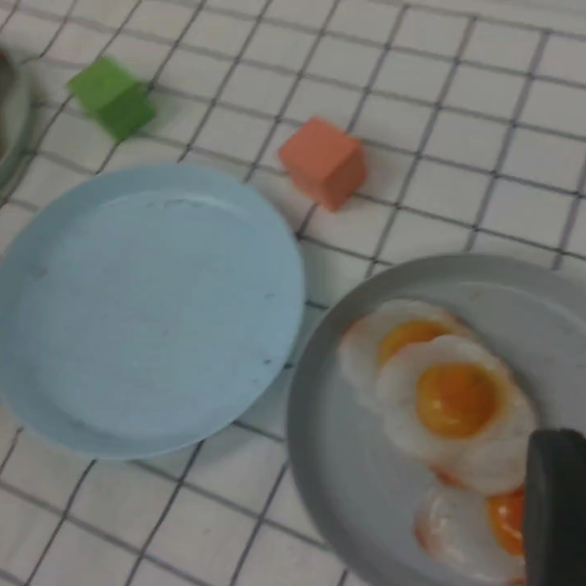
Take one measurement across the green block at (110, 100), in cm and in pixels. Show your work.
True span: about 3.6 cm
Edges: (91, 116), (135, 80)
Apparent span = sqrt((135 - 91)^2 + (116 - 80)^2) = 57 px
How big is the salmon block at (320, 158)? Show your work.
True span: about 4.9 cm
Edges: (293, 134), (356, 189)
Apparent span = sqrt((356 - 293)^2 + (189 - 134)^2) = 84 px
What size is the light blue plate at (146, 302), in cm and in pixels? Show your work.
True span: about 18.2 cm
Edges: (27, 426), (259, 194)
Apparent span = sqrt((259 - 27)^2 + (426 - 194)^2) = 328 px
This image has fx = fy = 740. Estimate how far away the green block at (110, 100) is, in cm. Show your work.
Distance from the camera = focal length * true span / apparent span = 740 * 3.6 / 57 = 46.7 cm
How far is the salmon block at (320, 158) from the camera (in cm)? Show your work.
Distance from the camera = focal length * true span / apparent span = 740 * 4.9 / 84 = 43.2 cm
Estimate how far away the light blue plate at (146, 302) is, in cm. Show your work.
Distance from the camera = focal length * true span / apparent span = 740 * 18.2 / 328 = 41.1 cm
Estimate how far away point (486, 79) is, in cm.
47.5
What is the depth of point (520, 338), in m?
0.39
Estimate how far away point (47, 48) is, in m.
0.55
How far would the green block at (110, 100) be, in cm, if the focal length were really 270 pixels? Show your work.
Distance from the camera = focal length * true span / apparent span = 270 * 3.6 / 57 = 17.1 cm
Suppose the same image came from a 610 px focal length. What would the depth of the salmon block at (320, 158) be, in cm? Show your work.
Distance from the camera = focal length * true span / apparent span = 610 * 4.9 / 84 = 35.6 cm
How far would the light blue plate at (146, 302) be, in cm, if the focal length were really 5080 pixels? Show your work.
Distance from the camera = focal length * true span / apparent span = 5080 * 18.2 / 328 = 281.9 cm
